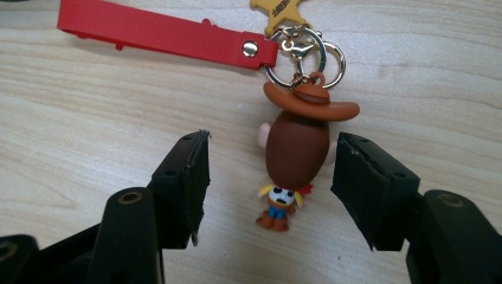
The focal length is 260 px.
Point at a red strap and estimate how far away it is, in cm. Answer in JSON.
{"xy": [103, 20], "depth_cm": 11.9}
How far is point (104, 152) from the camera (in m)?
0.14
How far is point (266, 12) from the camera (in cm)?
12.9
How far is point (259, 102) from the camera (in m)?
0.13
